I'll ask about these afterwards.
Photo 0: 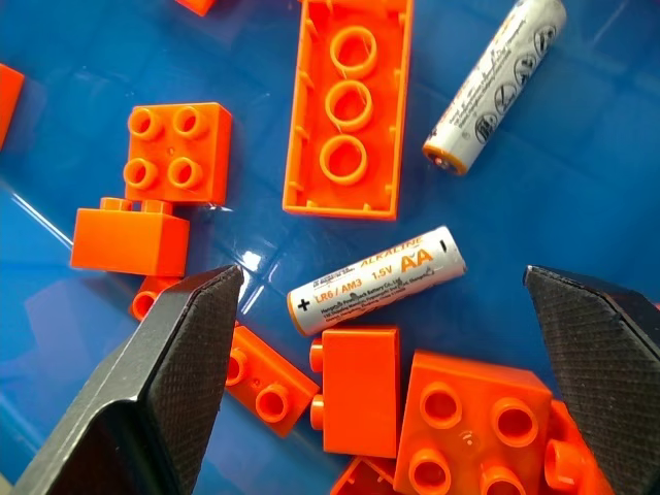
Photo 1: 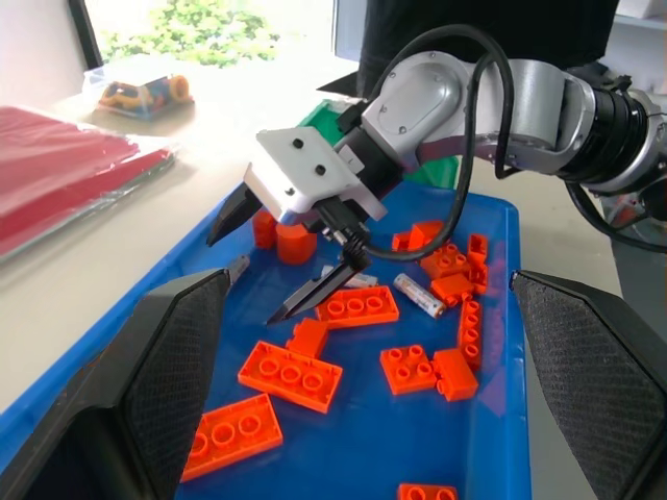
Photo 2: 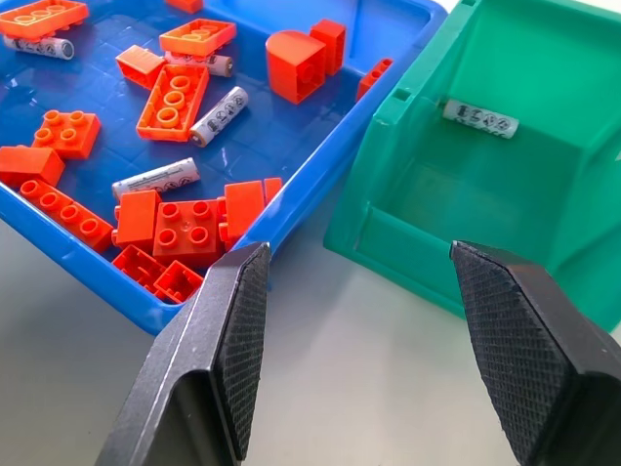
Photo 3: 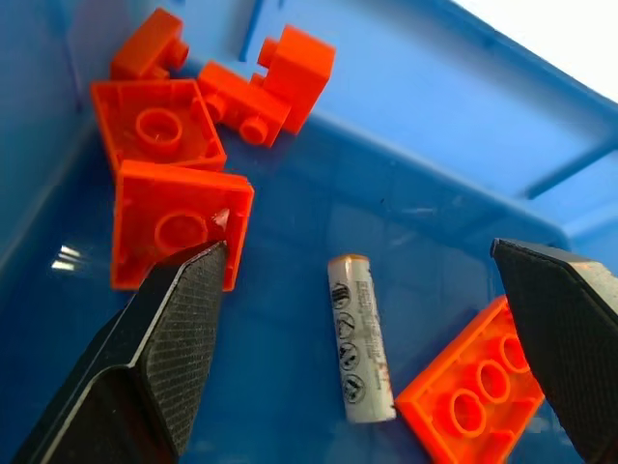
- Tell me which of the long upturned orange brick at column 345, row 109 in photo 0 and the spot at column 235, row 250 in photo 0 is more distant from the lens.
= spot at column 235, row 250 in photo 0
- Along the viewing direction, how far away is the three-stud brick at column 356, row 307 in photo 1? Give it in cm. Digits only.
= 30.5
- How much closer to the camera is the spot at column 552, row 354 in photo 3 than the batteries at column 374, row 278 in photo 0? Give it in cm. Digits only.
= 4.0
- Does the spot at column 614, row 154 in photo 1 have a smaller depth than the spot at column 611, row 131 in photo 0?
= No.
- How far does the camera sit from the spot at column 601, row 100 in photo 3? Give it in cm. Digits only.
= 14.9
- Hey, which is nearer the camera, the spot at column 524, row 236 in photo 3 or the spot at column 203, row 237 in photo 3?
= spot at column 203, row 237 in photo 3
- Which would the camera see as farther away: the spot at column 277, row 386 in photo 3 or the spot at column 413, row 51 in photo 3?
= spot at column 413, row 51 in photo 3
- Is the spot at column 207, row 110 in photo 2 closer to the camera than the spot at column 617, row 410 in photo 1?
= No.
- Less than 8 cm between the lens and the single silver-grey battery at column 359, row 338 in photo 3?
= No.
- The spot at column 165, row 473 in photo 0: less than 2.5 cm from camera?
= No.
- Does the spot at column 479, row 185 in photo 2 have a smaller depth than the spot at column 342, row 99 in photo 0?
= No.
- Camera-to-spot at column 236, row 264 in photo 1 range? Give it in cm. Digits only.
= 32.5
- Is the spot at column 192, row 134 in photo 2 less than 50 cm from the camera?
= Yes.
